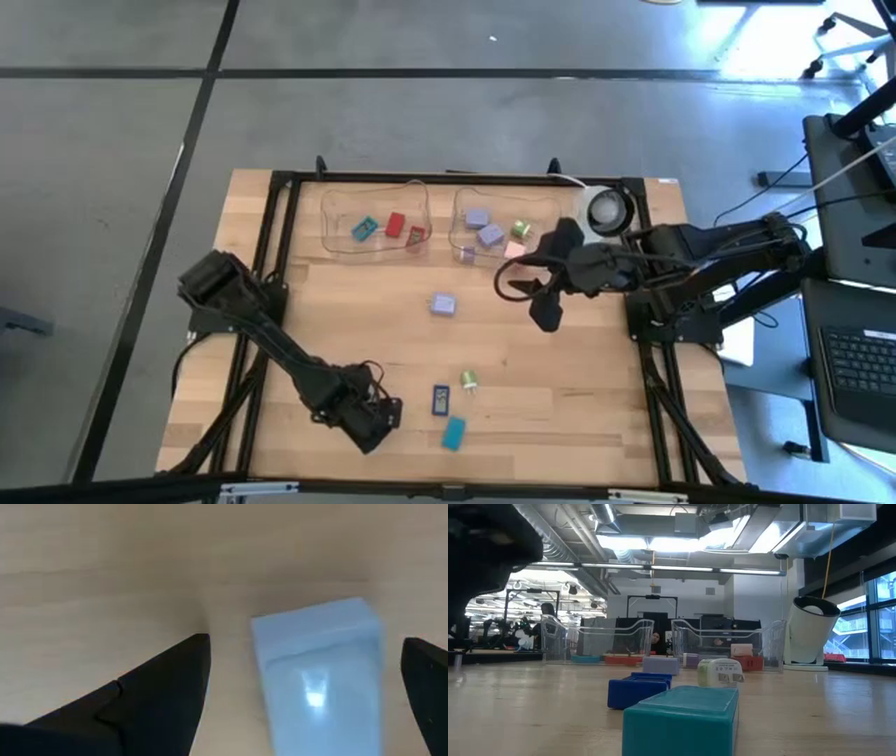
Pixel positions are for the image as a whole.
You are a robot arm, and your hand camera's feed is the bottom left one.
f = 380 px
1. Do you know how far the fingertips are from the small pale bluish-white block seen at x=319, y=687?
0.4 in.
